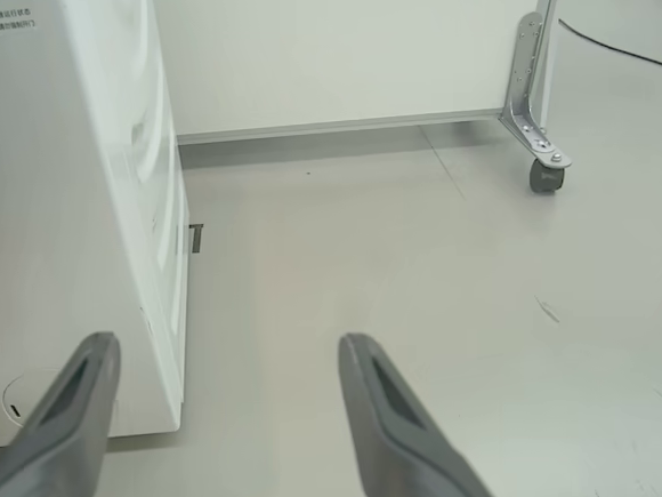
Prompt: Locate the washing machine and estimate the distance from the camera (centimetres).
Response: (71, 174), 36 cm

